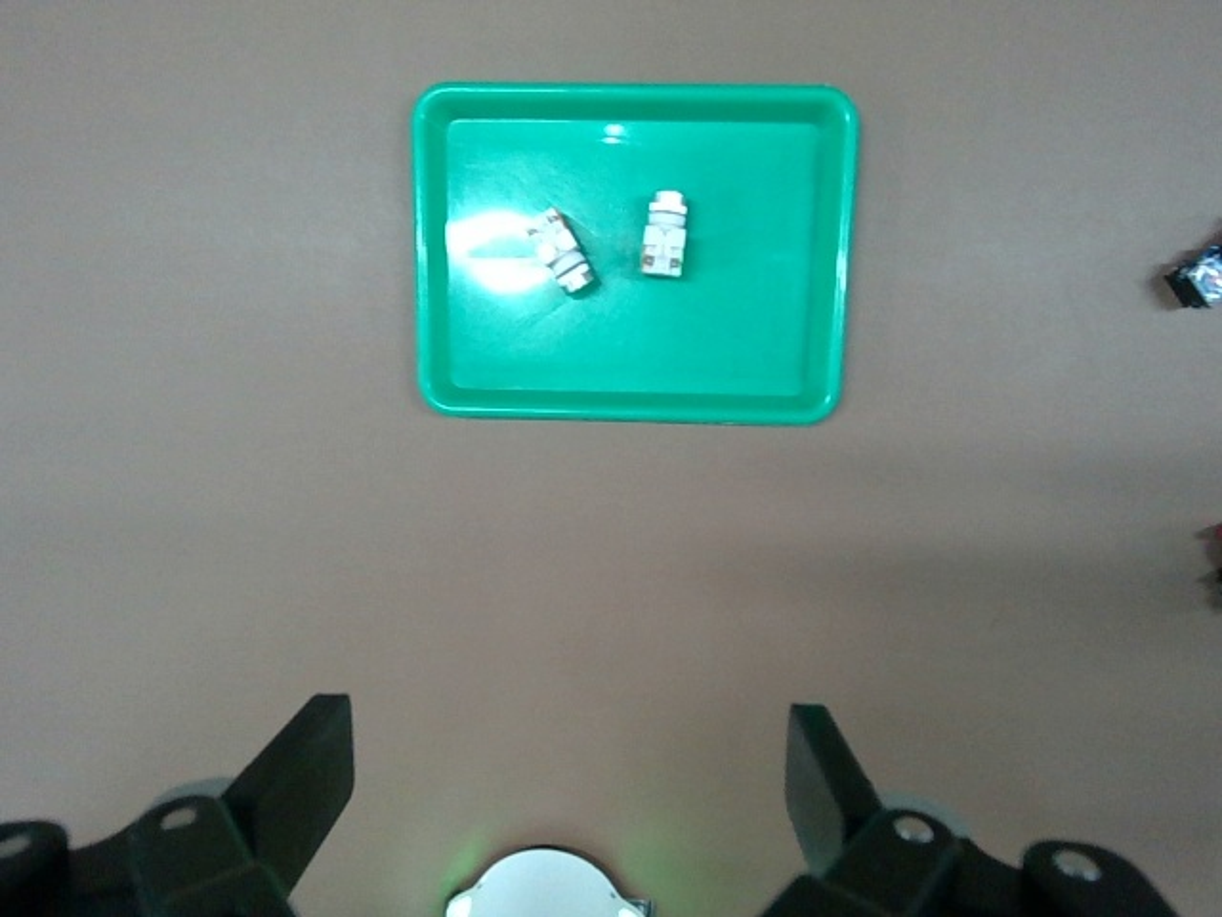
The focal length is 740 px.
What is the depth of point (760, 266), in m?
0.594
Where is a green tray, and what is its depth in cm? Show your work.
Location: (732, 342)
Edge pixels: (417, 251), (847, 255)
Size in the image = √((847 - 417)² + (255 - 251)²) = 430 px
Real size ≈ 33.6 cm
Depth = focal length × real size / size in the image = 740 × 33.6 / 430 = 57.8 cm
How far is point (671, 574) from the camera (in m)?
0.644
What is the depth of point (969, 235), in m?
0.586
